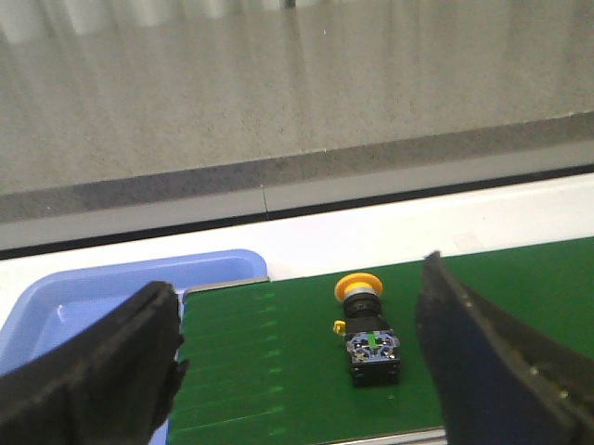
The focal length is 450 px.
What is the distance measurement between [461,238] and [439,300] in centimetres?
45.2

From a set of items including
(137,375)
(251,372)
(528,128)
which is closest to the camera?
(137,375)

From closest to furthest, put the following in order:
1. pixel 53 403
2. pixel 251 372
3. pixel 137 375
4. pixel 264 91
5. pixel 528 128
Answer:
pixel 53 403
pixel 137 375
pixel 251 372
pixel 528 128
pixel 264 91

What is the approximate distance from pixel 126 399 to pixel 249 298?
12.33 inches

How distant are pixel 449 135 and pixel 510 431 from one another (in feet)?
1.639

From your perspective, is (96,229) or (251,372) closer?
(251,372)

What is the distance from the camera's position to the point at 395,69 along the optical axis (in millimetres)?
722

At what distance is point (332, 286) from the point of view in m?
0.403

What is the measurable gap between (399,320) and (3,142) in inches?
23.62

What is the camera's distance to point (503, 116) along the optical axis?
0.558 m

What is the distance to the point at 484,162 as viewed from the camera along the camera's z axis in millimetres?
569

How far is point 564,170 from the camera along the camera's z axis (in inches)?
23.43

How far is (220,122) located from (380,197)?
9.49 inches

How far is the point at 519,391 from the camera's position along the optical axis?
0.076m

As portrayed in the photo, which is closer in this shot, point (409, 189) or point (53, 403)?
point (53, 403)

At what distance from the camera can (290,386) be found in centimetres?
33.3

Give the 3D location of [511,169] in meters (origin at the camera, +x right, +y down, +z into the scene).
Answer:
(0.271, -0.041, 0.581)

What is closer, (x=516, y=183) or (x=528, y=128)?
(x=528, y=128)

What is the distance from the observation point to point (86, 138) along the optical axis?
0.629 m

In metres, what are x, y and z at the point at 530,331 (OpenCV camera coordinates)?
(0.044, 0.024, 0.086)

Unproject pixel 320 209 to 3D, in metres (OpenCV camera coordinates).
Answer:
(0.030, 0.009, 0.598)

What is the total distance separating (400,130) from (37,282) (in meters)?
0.450

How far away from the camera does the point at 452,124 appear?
0.558m
